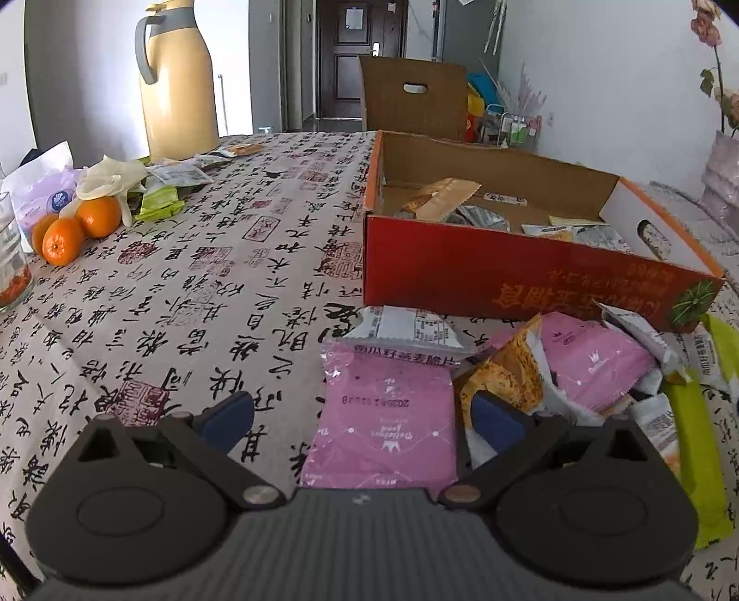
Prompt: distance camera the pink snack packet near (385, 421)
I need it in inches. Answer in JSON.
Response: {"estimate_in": 5.3}

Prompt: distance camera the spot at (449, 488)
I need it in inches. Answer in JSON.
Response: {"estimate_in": 2.4}

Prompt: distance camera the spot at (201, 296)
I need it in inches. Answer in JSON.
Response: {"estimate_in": 9.4}

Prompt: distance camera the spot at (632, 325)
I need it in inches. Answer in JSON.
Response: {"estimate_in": 5.9}

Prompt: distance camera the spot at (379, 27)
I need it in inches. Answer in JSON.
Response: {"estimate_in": 132.3}

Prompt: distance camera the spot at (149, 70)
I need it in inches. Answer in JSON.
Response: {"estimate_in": 14.7}

